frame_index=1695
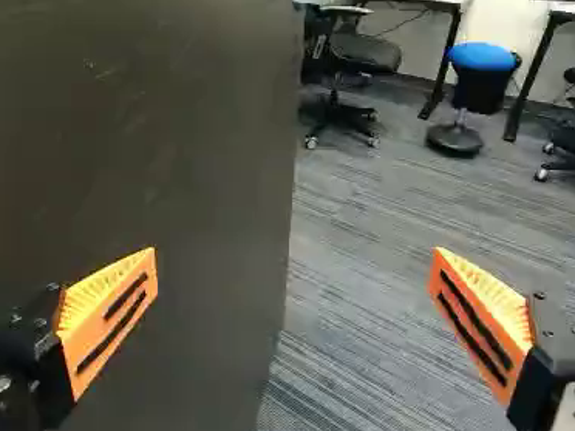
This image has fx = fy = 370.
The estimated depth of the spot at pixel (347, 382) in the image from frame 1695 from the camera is 113 cm.
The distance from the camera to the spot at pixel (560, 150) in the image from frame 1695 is 225 cm.
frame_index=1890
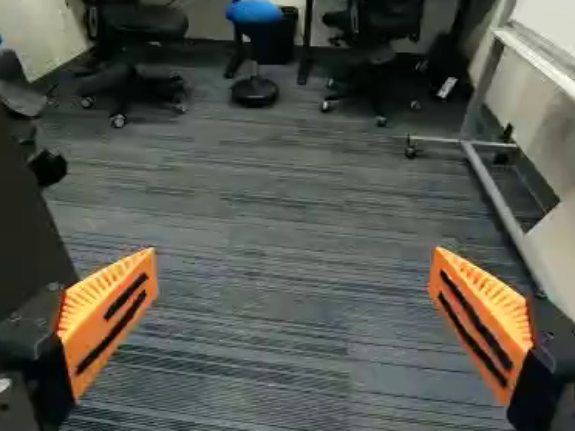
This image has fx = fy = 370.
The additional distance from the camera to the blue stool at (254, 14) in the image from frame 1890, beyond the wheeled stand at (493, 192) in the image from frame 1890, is 36 cm.
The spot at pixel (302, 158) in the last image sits 192 cm from the camera.
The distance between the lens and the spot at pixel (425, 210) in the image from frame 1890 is 166 cm.
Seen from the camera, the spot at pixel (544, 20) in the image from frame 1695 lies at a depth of 233 cm.
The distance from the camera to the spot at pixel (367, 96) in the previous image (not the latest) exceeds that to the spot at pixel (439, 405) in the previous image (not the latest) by 173 cm.
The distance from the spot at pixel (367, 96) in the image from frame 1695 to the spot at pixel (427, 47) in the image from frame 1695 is 61 cm.
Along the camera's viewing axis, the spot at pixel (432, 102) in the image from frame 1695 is 261 cm out.
